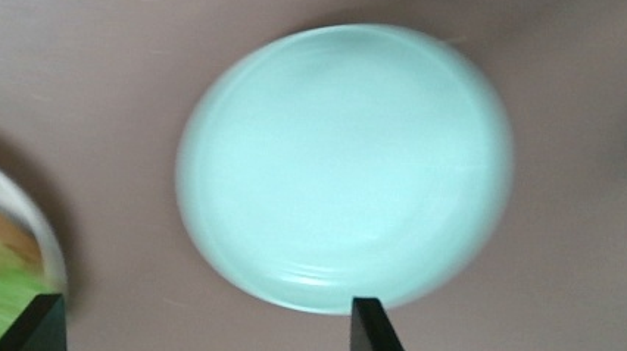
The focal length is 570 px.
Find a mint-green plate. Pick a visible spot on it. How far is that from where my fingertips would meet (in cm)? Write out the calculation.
Where the fingertips would meet: pixel (213, 316), depth ≈ 16.4 cm
Mint-green plate: pixel (343, 172), depth ≈ 38.4 cm
Forward = object depth − fingertip depth = 38.4 − 16.4 = 22.0 cm
Right of the fingertips ≈ 7.3 cm
Down from the fingertips ≈ -1.7 cm
Straight-line distance = √(forward² + right² + down²) = √(22.0² + 7.3² + (-1.7)²) = 23.2 cm
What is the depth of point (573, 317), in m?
0.439
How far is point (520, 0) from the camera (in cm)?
35.7
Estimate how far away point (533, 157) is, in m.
0.393
